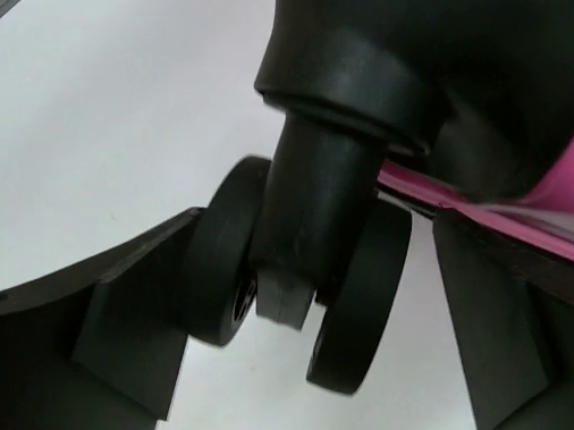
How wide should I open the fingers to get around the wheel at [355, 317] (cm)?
roughly 1.3 cm
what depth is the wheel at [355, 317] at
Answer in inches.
roughly 4.2 in
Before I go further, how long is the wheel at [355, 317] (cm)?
roughly 5.0 cm
